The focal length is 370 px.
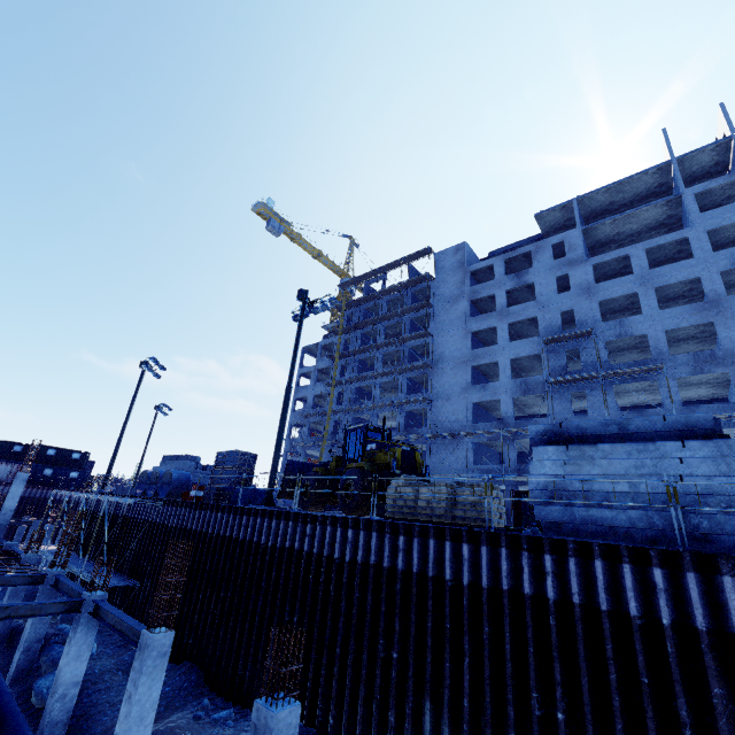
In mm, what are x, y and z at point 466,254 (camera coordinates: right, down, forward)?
(12046, -13717, 44562)

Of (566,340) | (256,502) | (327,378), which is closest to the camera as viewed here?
(256,502)

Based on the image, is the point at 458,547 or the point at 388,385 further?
the point at 388,385

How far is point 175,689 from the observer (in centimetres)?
1343

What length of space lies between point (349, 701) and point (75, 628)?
9391mm

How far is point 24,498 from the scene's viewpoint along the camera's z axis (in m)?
43.7

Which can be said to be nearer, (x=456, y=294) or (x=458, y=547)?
(x=458, y=547)

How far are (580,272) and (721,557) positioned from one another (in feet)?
110

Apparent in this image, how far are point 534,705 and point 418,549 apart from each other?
391 cm

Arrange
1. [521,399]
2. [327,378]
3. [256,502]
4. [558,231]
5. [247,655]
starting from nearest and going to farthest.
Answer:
[247,655]
[256,502]
[521,399]
[558,231]
[327,378]

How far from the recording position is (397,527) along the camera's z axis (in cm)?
1116

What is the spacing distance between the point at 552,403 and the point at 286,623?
27971 mm

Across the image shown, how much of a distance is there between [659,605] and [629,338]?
100 feet

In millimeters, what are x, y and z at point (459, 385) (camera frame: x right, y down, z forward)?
(9709, 1869, 38594)

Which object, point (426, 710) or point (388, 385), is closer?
point (426, 710)

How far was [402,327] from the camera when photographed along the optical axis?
46.7m

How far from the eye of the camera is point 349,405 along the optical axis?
156 ft

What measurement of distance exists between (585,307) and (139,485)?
38.6 meters

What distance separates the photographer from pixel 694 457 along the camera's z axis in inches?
313

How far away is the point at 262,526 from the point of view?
14.9m

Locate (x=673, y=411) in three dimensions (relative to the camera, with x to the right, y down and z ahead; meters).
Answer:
(22.16, 3.20, 26.61)

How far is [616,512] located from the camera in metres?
8.43

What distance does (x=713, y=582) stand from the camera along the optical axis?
22.2 ft
